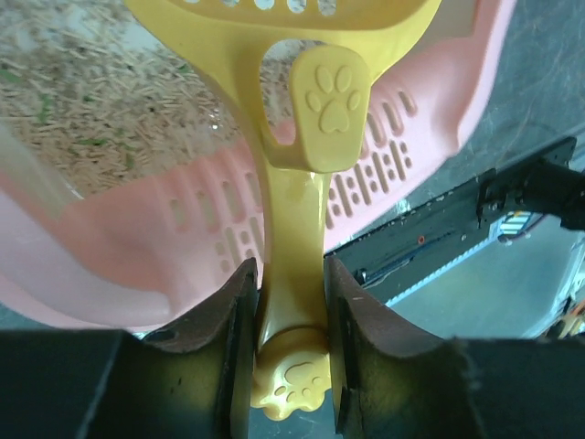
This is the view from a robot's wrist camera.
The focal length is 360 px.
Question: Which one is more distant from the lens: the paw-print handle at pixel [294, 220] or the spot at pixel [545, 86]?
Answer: spot at pixel [545, 86]

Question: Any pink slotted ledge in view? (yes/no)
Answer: Yes.

